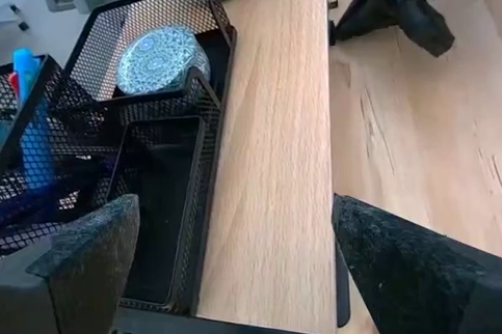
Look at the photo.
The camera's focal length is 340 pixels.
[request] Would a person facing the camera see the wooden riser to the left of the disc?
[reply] Yes.
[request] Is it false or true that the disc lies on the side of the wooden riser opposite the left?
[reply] False.
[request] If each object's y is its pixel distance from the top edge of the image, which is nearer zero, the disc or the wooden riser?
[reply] The disc.
